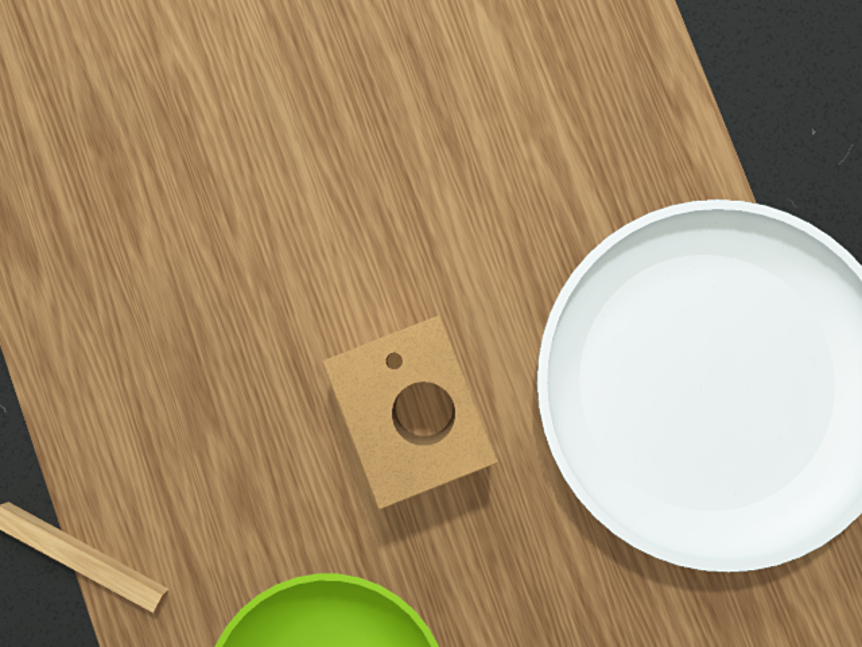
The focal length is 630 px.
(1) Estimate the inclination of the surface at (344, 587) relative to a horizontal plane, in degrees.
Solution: 52 deg
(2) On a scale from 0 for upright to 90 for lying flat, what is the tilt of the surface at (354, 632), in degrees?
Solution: 90 deg
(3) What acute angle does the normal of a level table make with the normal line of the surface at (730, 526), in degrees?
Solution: 22 deg
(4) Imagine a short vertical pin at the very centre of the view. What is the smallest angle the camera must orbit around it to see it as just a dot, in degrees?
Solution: 3 deg
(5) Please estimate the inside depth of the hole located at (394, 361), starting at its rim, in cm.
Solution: 1.0 cm
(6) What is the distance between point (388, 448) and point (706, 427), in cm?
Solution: 15.5 cm
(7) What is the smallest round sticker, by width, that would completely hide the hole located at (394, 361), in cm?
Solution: 0.7 cm
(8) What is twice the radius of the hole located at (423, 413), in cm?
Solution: 2.8 cm
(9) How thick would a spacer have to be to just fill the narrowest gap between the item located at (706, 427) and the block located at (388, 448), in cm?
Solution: 2.5 cm
